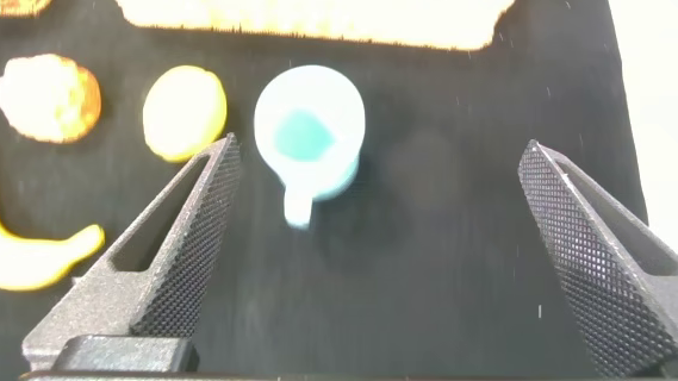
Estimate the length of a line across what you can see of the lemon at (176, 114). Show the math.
True size ≈ 7.0 cm
Endpoints: (142, 114), (226, 114)
Size in pixels = 226 - 142 = 84 px
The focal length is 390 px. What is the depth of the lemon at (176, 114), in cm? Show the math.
Distance = focal length · true size / size in pixels = 390 · 7.0 / 84 = 32.5 cm
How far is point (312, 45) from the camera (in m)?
0.41
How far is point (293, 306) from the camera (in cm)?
32.9
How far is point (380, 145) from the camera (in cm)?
37.5
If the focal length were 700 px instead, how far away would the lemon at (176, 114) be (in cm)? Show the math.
Distance = focal length · true size / size in pixels = 700 · 7.0 / 84 = 58.3 cm
